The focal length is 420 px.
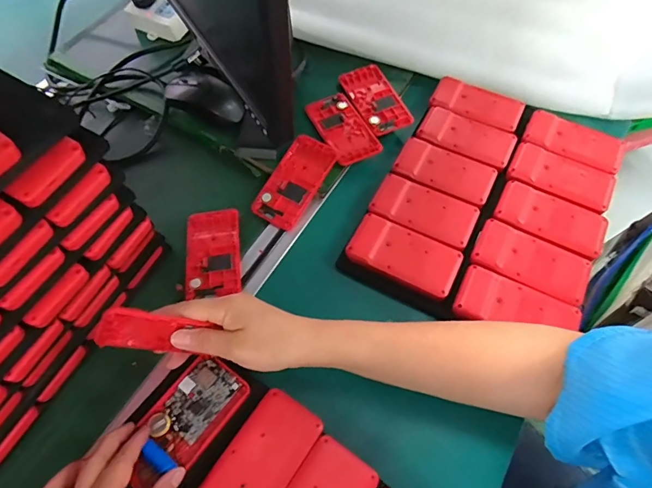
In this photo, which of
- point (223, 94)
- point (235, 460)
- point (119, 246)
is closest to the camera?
point (235, 460)

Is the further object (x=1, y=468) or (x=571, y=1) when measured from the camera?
(x=571, y=1)

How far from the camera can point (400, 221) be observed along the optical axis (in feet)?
1.61

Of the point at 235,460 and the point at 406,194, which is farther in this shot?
the point at 406,194

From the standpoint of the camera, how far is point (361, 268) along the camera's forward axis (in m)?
0.47

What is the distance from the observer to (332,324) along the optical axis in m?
0.37

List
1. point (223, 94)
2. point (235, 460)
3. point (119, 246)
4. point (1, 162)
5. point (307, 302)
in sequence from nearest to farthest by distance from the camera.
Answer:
point (1, 162), point (235, 460), point (119, 246), point (307, 302), point (223, 94)

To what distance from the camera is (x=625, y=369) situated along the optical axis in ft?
0.95

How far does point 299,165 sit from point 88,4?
447mm

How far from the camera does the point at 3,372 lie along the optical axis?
0.36 metres

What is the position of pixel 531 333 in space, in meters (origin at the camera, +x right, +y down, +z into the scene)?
(0.175, 0.076, 0.363)

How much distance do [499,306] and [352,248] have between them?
166 millimetres

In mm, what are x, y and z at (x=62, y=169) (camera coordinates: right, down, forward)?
(-206, -59, 332)

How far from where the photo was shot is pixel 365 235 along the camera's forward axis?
480 mm

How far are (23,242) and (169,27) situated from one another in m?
0.44

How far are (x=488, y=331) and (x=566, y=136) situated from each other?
33.2 cm

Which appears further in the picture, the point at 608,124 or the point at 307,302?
the point at 608,124

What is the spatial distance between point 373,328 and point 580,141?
0.39 metres

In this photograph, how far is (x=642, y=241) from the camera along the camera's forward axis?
2.583ft

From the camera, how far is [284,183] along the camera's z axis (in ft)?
1.71

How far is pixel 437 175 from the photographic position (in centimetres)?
52.3

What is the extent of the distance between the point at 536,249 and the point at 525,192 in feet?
0.25

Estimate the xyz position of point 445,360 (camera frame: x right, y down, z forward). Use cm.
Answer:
(10.1, 9.9, 36.0)
